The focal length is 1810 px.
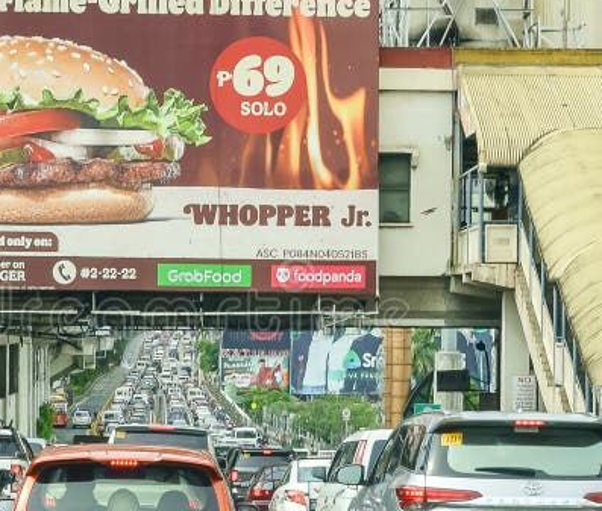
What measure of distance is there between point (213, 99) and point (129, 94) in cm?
185

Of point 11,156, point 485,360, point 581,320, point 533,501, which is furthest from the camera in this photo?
point 485,360

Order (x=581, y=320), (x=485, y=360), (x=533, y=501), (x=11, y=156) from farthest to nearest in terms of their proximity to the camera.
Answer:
1. (x=485, y=360)
2. (x=11, y=156)
3. (x=581, y=320)
4. (x=533, y=501)

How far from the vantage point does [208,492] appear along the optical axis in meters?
11.8

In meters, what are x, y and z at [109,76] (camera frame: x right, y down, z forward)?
(-4.20, -3.94, 39.78)

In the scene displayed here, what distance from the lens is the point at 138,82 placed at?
131 ft

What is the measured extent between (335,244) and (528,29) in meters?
8.56

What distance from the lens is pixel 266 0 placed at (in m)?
40.2

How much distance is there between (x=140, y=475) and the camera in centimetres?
1163

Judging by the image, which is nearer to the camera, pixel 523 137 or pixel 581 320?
pixel 581 320

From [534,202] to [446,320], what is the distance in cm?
695

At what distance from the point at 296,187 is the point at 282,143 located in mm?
1022

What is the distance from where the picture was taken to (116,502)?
1157 centimetres

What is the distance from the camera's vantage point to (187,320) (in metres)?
43.7

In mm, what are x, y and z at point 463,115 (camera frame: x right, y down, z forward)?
(3679, -3167, 41475)

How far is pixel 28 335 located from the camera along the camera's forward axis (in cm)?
4556

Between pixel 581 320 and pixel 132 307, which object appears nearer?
pixel 581 320

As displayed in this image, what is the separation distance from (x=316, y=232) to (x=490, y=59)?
6.21m

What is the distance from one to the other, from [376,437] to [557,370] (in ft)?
39.2

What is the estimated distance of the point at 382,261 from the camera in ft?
137

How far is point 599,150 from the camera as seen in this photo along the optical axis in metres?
38.0

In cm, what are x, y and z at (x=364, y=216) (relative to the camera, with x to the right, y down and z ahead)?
(140, -87, 4004)

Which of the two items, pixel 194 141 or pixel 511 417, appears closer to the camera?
pixel 511 417
